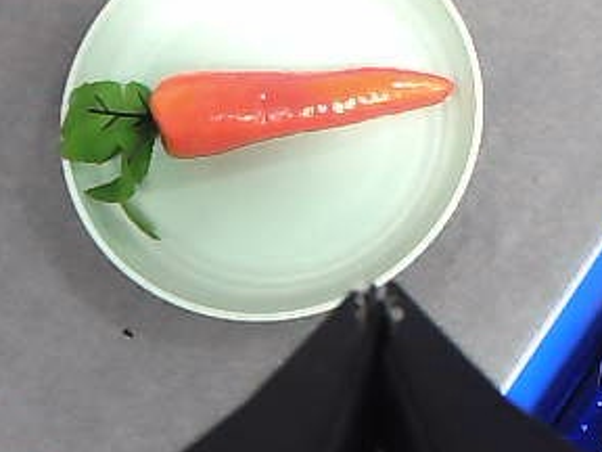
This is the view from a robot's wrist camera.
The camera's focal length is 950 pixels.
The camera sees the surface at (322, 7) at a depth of 47.0 cm.
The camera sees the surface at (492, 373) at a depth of 42.3 cm.
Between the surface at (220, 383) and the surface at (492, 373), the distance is 12.2 cm.
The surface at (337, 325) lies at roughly 11.6 cm from the camera.
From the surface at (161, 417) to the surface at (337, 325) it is 34.4 cm.
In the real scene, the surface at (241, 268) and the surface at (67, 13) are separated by 17.0 cm, point to point.
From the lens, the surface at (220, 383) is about 44.4 cm away.
